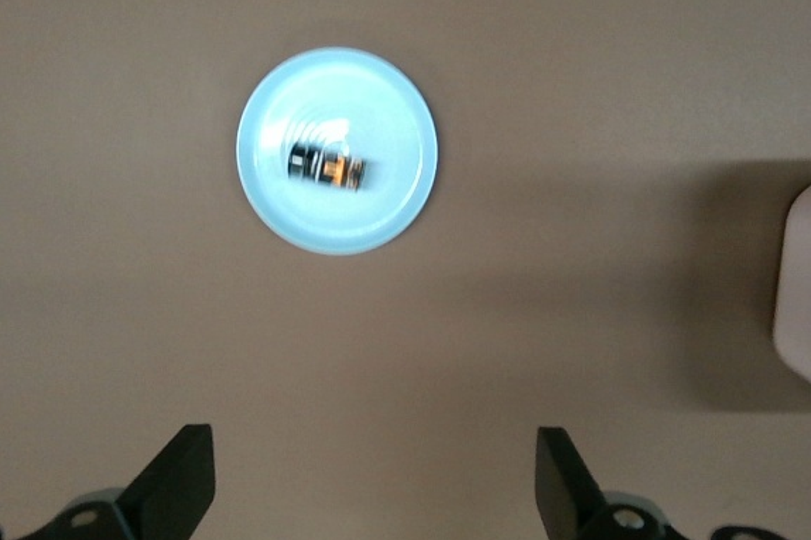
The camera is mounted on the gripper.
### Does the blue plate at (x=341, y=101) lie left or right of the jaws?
left

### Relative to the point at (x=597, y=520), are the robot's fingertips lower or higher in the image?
higher

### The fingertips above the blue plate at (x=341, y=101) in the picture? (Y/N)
N

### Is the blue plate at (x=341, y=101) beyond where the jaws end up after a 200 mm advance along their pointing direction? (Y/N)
Y

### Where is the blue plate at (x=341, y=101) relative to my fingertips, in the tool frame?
left by 54 mm / up by 168 mm / forward by 358 mm

